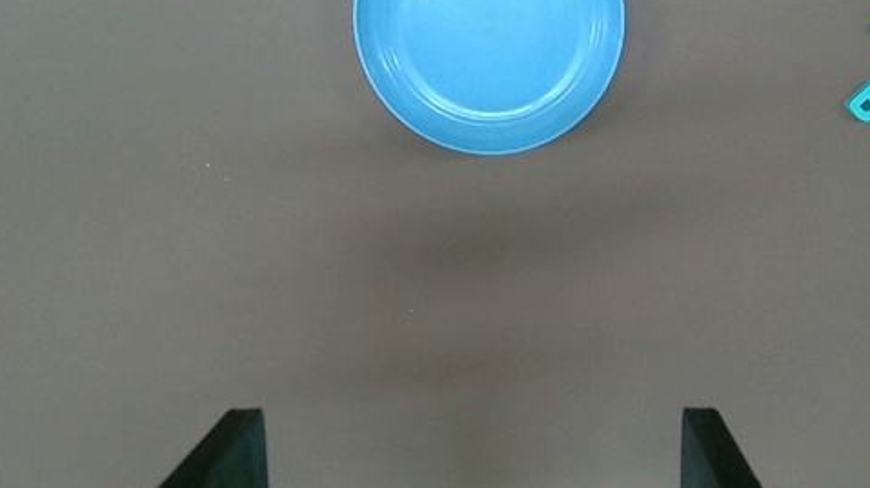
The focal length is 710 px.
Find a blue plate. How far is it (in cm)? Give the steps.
Pixel: (488, 2)
Endpoints: (354, 17), (623, 17)
Size in pixels = 623 - 354 = 269 px
True size: about 19.7 cm
Depth = focal length * true size / size in pixels = 710 * 19.7 / 269 = 52.0 cm
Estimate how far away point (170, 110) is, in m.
0.547
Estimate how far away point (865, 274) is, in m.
0.604
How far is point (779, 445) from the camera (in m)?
0.645
